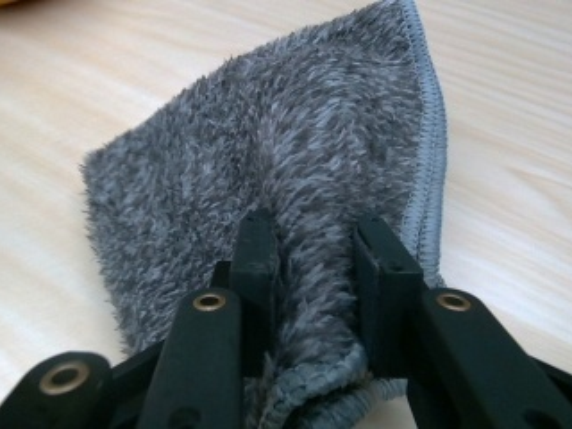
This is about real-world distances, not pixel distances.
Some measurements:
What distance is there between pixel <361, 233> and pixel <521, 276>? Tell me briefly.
Estimated: 10.7 centimetres.

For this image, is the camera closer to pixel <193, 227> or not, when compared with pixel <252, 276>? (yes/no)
No

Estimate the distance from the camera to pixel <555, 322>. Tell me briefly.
I'd estimate 15.0 centimetres.

